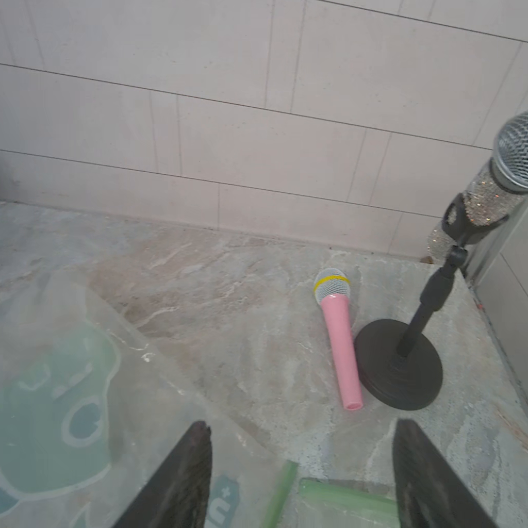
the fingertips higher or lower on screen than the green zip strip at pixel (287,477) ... higher
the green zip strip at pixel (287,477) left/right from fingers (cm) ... left by 1.5
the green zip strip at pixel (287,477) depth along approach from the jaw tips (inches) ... 5.6
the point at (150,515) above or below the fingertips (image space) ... below
